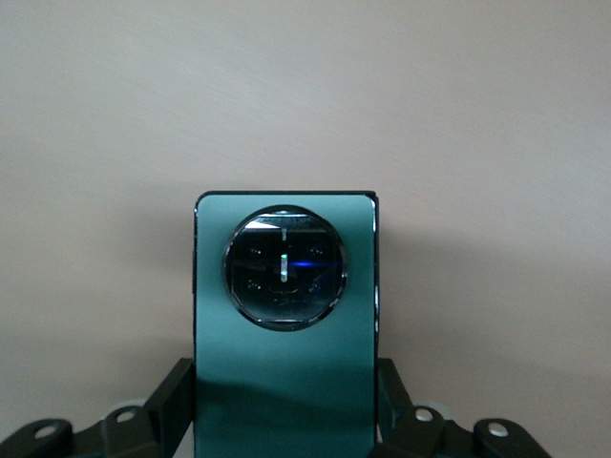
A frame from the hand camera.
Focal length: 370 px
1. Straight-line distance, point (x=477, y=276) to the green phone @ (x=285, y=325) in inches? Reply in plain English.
Somewhere around 5.2 in.
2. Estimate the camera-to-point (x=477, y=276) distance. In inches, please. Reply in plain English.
8.3 in from the camera.
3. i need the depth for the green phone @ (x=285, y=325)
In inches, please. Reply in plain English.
Roughly 5.1 in from the viewpoint.
